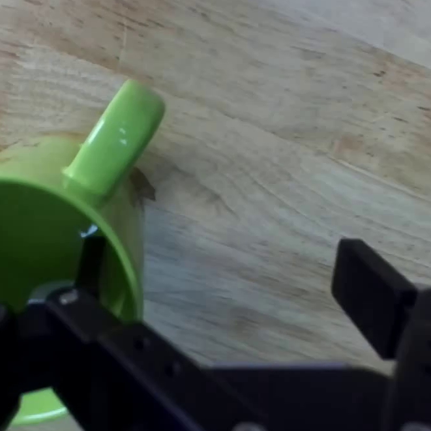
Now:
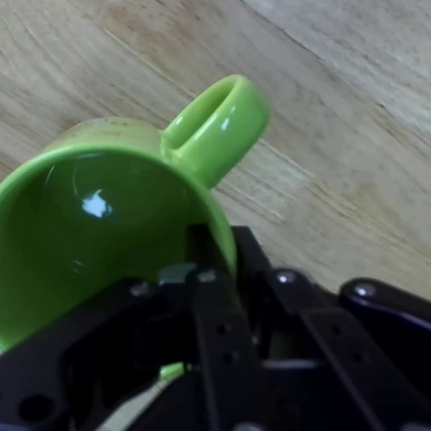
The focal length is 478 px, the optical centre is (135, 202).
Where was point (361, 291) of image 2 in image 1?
on the gripper
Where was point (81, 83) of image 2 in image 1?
[321, 221]
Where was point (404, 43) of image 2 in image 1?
out of view
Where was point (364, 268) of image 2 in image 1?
out of view
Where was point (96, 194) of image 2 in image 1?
hidden
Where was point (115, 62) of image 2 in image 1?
[356, 192]
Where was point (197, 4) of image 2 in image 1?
out of view
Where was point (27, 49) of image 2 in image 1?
[258, 201]
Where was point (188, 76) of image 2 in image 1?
out of view
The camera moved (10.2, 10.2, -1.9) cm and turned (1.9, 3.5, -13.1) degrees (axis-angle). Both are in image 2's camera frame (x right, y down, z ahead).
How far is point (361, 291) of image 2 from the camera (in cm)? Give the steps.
In image 1: it moves with the camera, so can't triangulate
Estimated depth ≈ 11.9 cm
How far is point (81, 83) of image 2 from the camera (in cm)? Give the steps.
In image 1: (321, 221)
Lens distortion: small
With the camera's turn undone = (321, 221) rotated by (-1.9, -3.5, 13.1) degrees = (278, 274)
Parallax in x = 278 - 81 = 197 px
Pixels from centre = 278 - 135 = 143 px
Depth = (focal length * move right - pixels from centre * move ahead) / parallax = (478 * 10.2 - 143 * (-1.9)) / 197 = (4875.6 - (-271.7)) / 197 = 5147.3 / 197 = 26.1 cm
